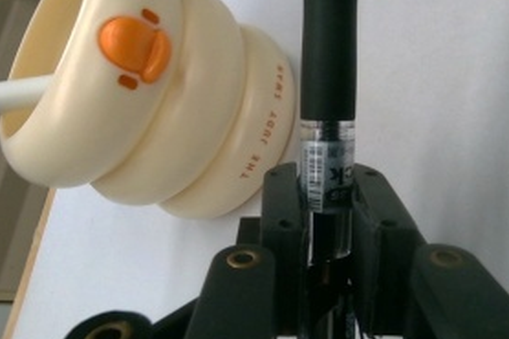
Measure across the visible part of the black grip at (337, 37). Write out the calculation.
Physical size ≈ 1.1 cm
Edge pixels: (303, 37), (356, 37)
Apparent size = 356 − 303 = 53 px
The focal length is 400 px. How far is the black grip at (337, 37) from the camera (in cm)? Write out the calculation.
Distance from the camera = focal length × physical size ÷ apparent size = 400 × 1.1 ÷ 53 = 8.3 cm
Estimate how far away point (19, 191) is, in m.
1.283
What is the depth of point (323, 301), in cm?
8.4
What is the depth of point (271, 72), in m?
0.173
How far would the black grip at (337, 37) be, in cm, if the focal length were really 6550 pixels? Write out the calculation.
Distance from the camera = focal length × physical size ÷ apparent size = 6550 × 1.1 ÷ 53 = 135.9 cm
